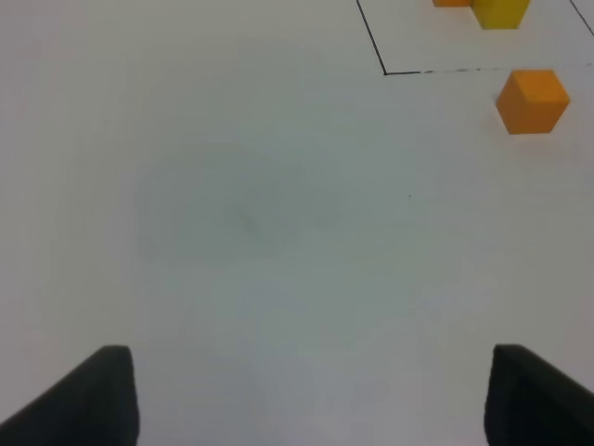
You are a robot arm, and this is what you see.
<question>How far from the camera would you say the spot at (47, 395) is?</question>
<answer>About 101 mm.</answer>
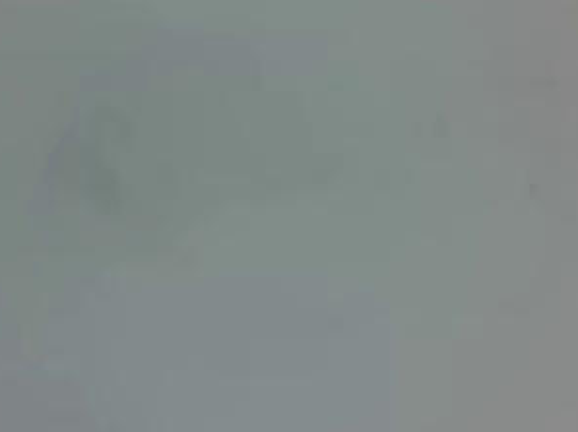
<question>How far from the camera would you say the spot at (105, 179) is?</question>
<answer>About 410 mm.</answer>
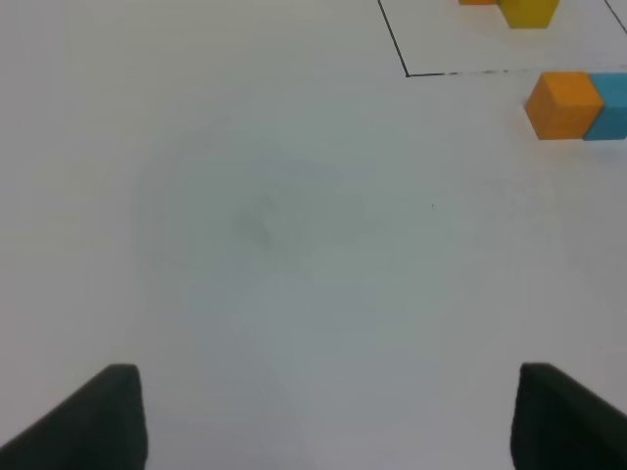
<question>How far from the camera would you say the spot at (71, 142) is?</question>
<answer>About 450 mm.</answer>
